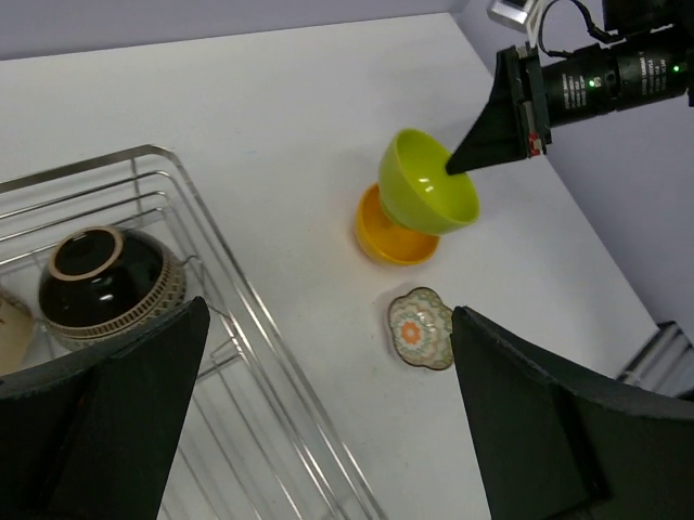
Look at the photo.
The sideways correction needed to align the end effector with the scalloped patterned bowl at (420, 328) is 3.8 inches to the right.
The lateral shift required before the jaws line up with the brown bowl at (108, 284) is 6.6 inches to the left.
